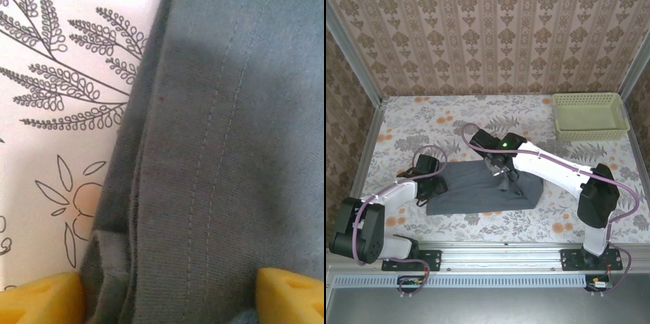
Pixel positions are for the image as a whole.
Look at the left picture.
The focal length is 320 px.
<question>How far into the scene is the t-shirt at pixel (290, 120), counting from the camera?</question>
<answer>about 96 millimeters</answer>
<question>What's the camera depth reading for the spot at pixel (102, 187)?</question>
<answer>about 90 millimeters</answer>
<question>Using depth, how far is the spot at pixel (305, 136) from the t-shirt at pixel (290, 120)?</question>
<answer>about 7 millimeters</answer>
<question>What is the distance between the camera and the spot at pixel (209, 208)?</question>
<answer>about 88 millimeters</answer>
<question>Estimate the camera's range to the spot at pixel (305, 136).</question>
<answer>about 98 millimeters</answer>
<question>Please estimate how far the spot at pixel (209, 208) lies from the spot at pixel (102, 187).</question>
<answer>about 31 millimeters</answer>
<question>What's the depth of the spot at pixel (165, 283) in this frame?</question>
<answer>about 80 millimeters</answer>
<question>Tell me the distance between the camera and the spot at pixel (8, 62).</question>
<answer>about 83 millimeters</answer>
